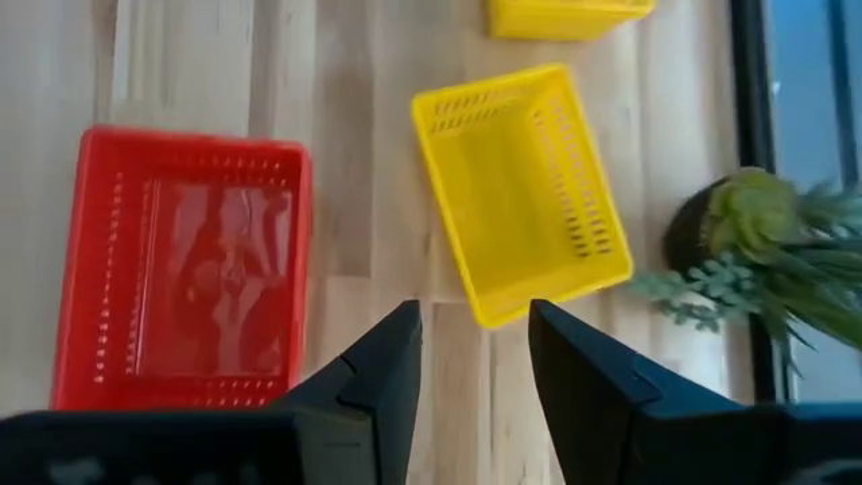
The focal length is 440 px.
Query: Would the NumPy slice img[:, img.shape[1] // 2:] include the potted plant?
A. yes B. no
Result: A. yes
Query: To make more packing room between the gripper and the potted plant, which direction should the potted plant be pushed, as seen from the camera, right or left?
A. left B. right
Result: B. right
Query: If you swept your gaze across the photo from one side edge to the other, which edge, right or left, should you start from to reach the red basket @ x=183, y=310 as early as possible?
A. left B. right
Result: A. left
